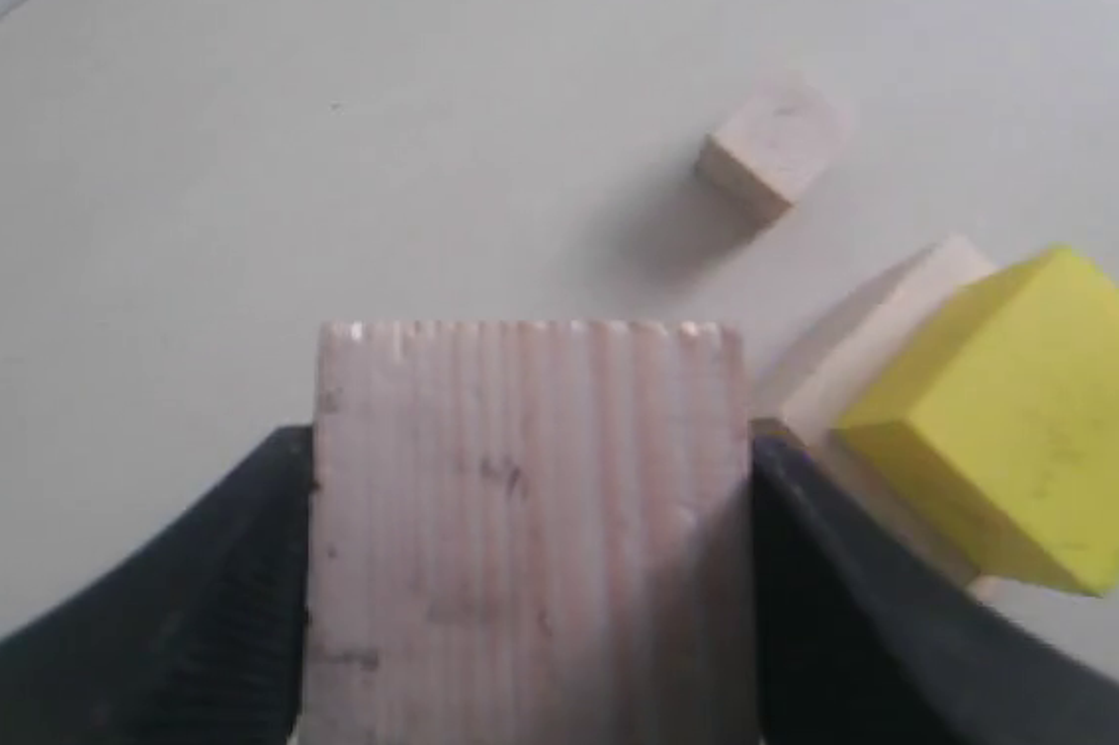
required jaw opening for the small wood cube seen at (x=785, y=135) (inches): 1.9
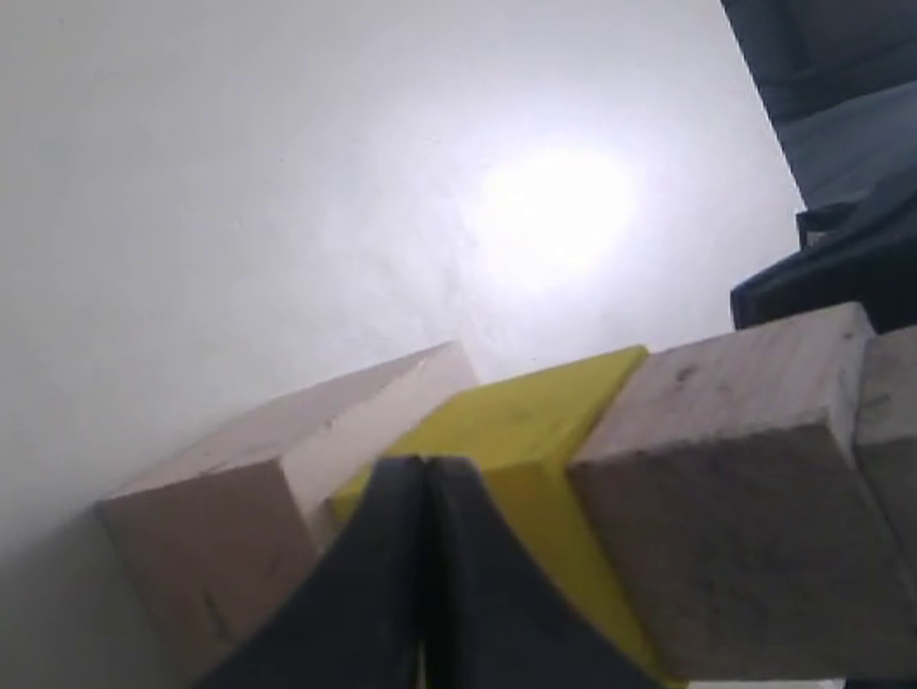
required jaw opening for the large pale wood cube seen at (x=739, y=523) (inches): 1.9
